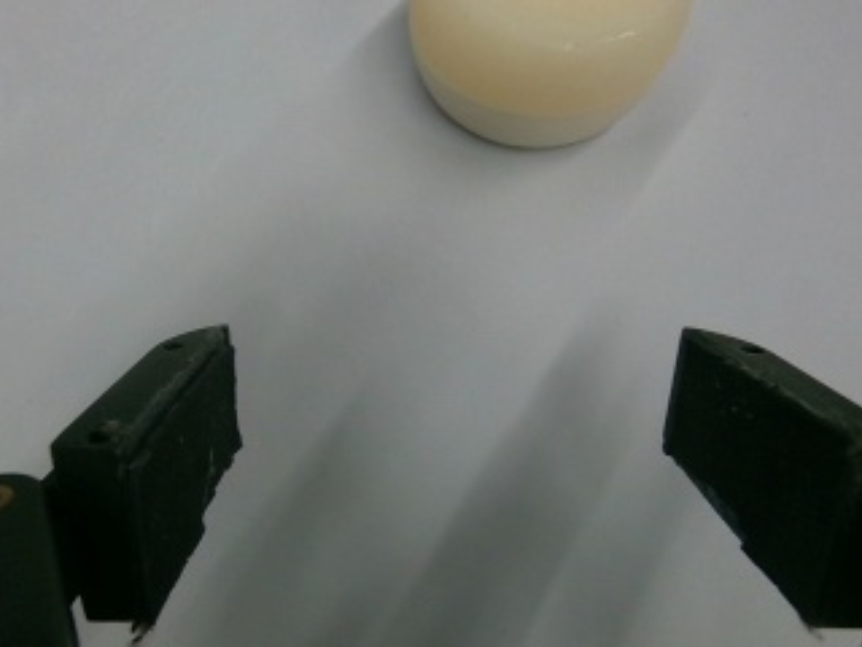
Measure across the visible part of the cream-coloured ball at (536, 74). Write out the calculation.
Actual size ≈ 5.5 cm
Opposite edges: (421, 74), (658, 74)
Size in pixels = 658 - 421 = 237 px
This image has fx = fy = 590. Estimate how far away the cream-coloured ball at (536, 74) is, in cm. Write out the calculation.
Depth = focal length * actual size / size in pixels = 590 * 5.5 / 237 = 13.7 cm
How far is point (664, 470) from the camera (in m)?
0.128
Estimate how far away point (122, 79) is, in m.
0.167
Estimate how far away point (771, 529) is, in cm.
7.4
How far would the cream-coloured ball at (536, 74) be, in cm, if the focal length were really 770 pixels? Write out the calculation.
Depth = focal length * actual size / size in pixels = 770 * 5.5 / 237 = 17.9 cm
